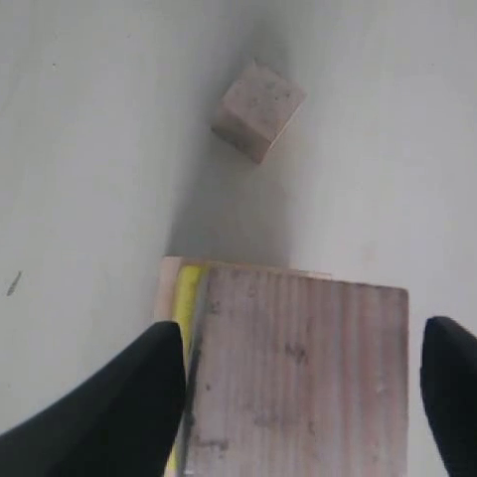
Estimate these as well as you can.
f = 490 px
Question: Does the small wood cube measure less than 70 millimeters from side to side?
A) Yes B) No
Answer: A

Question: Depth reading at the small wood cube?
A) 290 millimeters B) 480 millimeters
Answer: A

